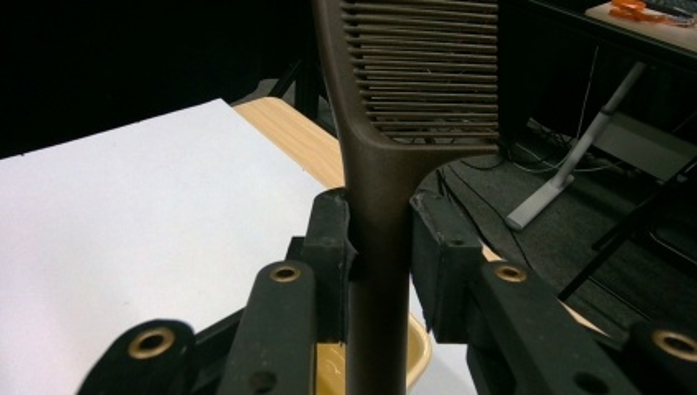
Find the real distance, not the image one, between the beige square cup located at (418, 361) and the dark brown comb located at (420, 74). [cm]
14.3

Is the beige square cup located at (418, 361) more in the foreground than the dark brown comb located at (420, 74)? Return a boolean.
False

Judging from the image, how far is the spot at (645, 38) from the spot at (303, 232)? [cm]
78.5

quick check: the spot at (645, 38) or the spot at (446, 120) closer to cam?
spot at (446, 120)

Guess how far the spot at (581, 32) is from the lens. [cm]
77.5

